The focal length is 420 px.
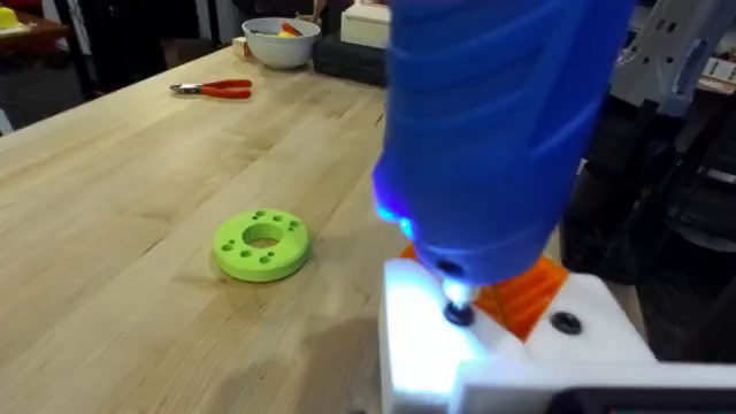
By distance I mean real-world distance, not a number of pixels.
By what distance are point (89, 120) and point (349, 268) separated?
46.6cm

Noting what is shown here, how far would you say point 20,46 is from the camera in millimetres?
1235

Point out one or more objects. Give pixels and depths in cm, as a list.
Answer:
- white bowl (282, 41): 78.0 cm

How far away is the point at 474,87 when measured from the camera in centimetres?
9.1

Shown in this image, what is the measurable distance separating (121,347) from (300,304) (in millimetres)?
137

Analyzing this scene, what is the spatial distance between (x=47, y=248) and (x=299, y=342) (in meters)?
0.258

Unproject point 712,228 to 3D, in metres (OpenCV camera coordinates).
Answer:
(1.168, 0.057, 1.405)

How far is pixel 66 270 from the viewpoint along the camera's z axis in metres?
0.369

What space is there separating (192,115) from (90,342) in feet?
1.353

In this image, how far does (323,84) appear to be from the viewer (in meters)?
0.796

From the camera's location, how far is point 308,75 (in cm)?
83.1

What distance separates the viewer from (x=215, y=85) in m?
0.718

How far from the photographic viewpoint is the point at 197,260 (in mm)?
391

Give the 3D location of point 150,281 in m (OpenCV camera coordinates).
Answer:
(-0.188, 0.061, 0.367)

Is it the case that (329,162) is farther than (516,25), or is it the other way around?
(329,162)

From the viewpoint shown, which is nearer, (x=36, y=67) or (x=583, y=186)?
(x=583, y=186)

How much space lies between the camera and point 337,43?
816 millimetres
